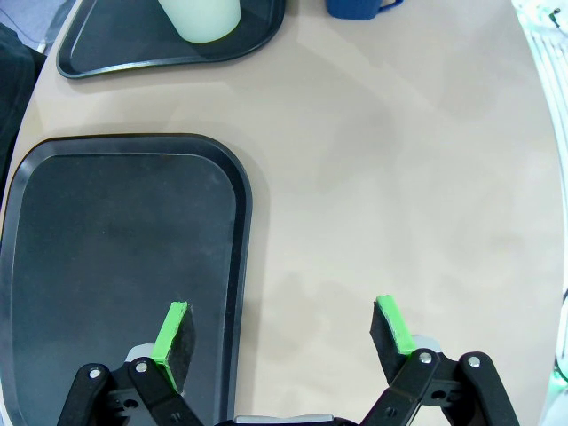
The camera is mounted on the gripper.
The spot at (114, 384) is 15 centimetres above the tabletop.
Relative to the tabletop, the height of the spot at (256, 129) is 0 centimetres.
